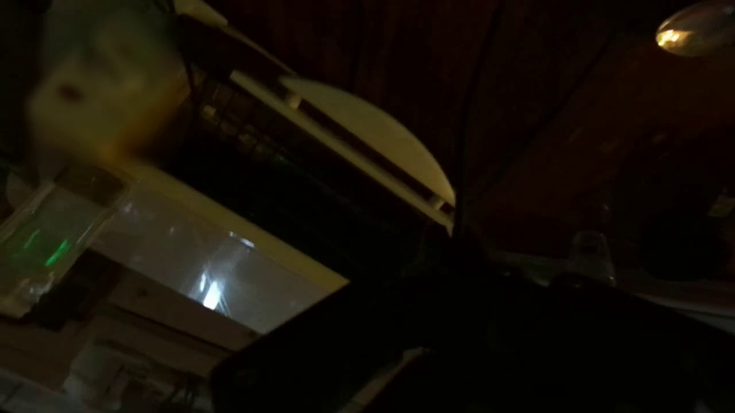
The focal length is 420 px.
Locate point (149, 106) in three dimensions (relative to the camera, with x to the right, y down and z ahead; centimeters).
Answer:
(-16.6, -7.6, 31.6)

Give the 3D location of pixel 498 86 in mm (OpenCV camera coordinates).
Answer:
(117, -112, 388)

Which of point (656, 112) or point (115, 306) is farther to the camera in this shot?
point (115, 306)

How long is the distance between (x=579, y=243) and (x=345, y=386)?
464 millimetres

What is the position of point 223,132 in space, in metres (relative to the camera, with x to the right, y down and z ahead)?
(-0.160, -0.082, 0.455)

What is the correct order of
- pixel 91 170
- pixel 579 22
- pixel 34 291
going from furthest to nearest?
pixel 579 22, pixel 91 170, pixel 34 291

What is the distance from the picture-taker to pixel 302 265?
358 millimetres

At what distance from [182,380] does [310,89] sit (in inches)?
73.24

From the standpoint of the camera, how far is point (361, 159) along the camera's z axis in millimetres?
278

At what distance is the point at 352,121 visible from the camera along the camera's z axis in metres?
0.264

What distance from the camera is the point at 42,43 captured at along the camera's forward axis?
36.9 cm

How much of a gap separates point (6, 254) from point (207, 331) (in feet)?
5.416

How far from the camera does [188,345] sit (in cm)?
172.2

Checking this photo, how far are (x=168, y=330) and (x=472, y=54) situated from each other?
1717mm

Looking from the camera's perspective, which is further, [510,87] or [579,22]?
[510,87]

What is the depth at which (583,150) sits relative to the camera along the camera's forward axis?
0.416 metres

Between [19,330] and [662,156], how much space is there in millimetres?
1975

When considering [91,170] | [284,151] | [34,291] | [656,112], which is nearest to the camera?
[34,291]

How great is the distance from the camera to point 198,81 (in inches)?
14.43

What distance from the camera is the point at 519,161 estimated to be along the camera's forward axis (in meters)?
0.452

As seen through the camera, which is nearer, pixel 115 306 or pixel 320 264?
pixel 320 264

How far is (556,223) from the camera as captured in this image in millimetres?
513

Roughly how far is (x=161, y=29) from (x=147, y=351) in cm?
164.0
